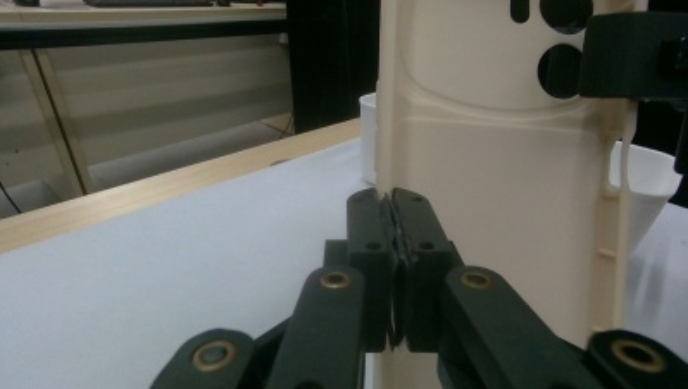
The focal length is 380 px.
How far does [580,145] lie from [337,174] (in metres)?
0.306

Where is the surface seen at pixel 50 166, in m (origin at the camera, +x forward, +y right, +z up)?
(1.228, -0.958, 0.093)

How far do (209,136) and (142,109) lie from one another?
0.996 feet

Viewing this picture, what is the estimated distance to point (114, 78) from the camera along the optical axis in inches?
50.25

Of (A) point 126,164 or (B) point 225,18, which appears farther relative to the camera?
(A) point 126,164

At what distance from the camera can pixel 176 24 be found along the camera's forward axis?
3.336 feet

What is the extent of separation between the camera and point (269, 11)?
1388mm

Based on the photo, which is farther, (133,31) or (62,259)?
(133,31)

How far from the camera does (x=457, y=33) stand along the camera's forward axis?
0.148 m

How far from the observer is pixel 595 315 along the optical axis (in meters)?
0.160

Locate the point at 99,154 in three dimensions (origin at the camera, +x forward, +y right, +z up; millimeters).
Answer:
(1332, -868, 143)

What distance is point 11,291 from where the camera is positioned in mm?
267

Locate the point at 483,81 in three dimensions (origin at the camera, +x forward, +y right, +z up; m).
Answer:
(0.153, 0.057, 0.046)

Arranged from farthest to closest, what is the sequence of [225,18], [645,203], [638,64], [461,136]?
1. [225,18]
2. [645,203]
3. [461,136]
4. [638,64]

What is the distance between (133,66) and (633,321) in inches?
58.93

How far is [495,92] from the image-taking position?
0.154 meters

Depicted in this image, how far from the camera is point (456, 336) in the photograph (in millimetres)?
67

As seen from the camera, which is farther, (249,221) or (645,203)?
(249,221)

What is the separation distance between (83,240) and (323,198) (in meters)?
0.218

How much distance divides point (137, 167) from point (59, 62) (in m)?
0.442

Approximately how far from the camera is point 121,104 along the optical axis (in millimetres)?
1322

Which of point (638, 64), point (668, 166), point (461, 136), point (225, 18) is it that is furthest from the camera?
point (225, 18)

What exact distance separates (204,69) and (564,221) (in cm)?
155.9
